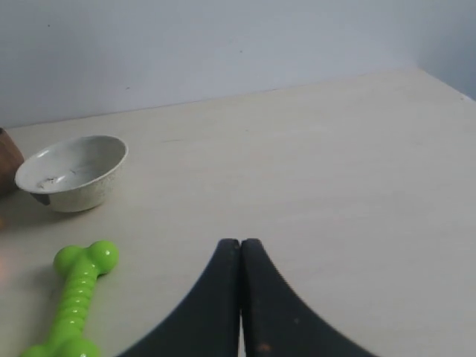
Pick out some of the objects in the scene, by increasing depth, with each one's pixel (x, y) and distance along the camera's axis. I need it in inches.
- green bone toy: [81, 268], 13.0 in
- white bowl: [76, 175], 19.4 in

